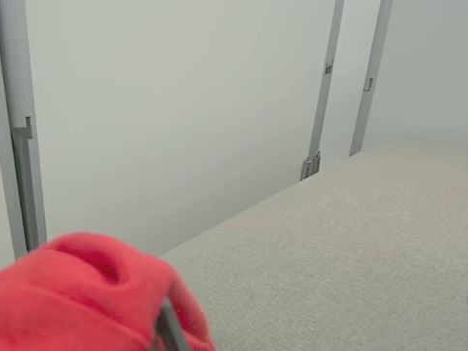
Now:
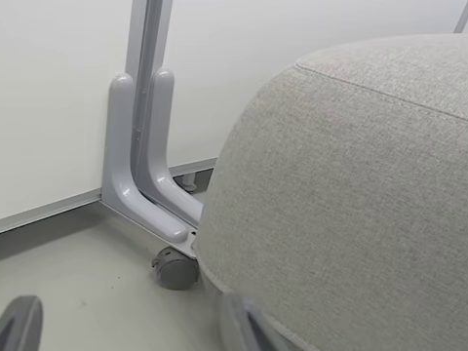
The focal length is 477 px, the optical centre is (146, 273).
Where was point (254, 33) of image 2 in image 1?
[124, 211]
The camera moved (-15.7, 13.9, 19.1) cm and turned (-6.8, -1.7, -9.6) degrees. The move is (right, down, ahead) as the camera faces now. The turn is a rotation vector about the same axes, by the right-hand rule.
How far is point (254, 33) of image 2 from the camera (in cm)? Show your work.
In image 1: (124, 211)
Lens distortion: small
Without the rotation = (124, 211) rotated by (6.8, 1.7, 9.6) degrees = (153, 151)
Shift in y = 151 - 33 = 118 px
Pixels from centre = 151 - 273 = -122 px
Depth = (focal length · move down - pixels from centre · move ahead) / shift = (477 · 13.9 - (-122) · 19.1) / 118 = (6630.3 - (-2330.2)) / 118 = 8960.5 / 118 = 75.9 cm
